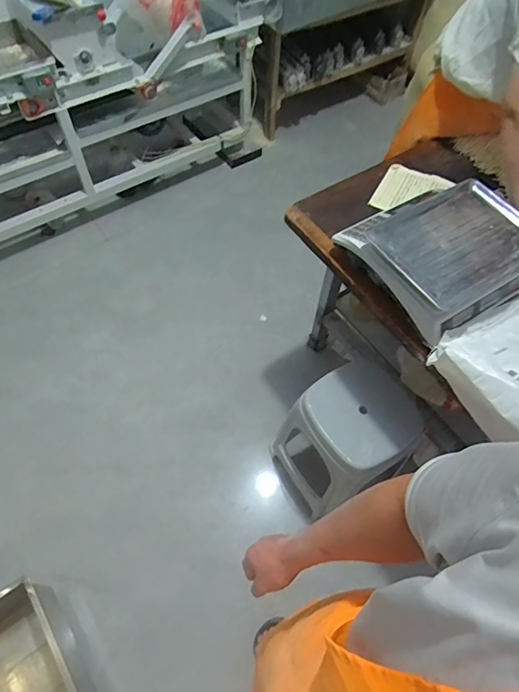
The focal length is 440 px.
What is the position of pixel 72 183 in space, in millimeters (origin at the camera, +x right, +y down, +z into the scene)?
(-853, -741, 2005)

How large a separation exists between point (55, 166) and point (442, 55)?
1.59 metres

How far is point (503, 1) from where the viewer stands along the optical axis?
1.03m

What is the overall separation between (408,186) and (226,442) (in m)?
1.02

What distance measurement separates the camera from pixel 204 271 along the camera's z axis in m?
2.06

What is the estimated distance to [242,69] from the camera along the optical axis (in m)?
2.13

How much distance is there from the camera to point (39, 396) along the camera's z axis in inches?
60.44

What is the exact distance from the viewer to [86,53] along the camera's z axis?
5.423ft

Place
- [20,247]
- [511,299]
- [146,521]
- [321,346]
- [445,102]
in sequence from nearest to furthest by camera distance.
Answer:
[511,299] < [445,102] < [146,521] < [321,346] < [20,247]

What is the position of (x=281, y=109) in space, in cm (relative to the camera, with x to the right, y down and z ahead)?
(13.0, -140.9, 261.5)

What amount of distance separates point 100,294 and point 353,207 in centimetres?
116.5

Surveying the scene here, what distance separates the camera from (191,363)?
172.5 cm

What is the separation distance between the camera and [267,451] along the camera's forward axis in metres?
1.62

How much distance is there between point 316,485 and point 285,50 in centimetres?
224.4

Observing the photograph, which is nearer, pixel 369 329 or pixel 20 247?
pixel 369 329

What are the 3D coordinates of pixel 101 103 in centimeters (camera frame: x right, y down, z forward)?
(-64.9, -99.8, 180.8)

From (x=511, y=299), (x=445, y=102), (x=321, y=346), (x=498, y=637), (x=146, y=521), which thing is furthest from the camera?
(x=321, y=346)

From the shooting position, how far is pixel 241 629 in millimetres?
1310

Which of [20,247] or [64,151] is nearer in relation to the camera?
[64,151]

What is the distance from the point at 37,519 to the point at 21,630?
0.995 ft

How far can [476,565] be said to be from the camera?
9.34 inches

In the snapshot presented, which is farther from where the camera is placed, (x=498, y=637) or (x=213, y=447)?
(x=213, y=447)

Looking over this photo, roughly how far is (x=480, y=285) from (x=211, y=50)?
1.83 metres
